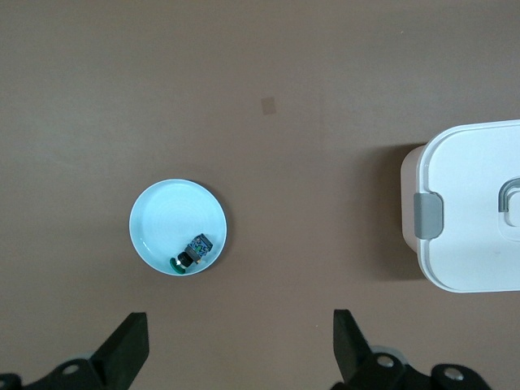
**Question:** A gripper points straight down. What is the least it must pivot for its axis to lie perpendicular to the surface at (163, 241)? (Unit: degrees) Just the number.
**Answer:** 1

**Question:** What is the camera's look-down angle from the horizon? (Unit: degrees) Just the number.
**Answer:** 83

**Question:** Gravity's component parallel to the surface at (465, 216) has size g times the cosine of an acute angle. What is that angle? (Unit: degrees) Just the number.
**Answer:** 89

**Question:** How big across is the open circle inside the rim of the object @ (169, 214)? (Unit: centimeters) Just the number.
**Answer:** 17.4

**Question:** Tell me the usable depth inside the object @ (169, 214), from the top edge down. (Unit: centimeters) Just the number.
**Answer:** 1.5

